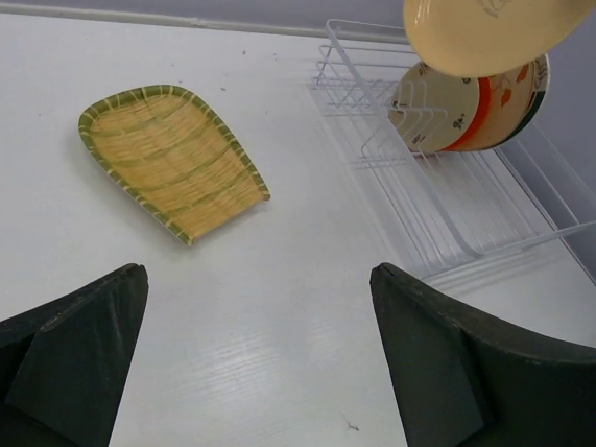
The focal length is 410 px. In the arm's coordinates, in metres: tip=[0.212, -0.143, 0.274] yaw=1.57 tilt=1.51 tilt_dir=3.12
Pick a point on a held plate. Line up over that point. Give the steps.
Held plate: pixel (492, 16)
Going straight down, the gripper lands at: (171, 410)
Gap right in the picture ≈ 0.256 m
Gap up in the picture ≈ 0.360 m
Picture right, in the arm's axes = (cos(yaw), sin(yaw)) = (cos(1.57), sin(1.57)) = (0.001, 1.000)
Picture up, in the arm's axes = (-sin(yaw), cos(yaw)) = (-1.000, 0.001)
Move = gap right * picture right + gap up * picture up = 0.256 * (0.001, 1.000) + 0.360 * (-1.000, 0.001) = (-0.360, 0.256) m
New position = tip + move = (0.212, -0.143) + (-0.360, 0.256) = (-0.148, 0.113) m
Length of the move = sqrt((-0.360)^2 + 0.256^2) = 0.442 m
Lined up already (within 0.02 m)? 0.442 >= 0.02, so no
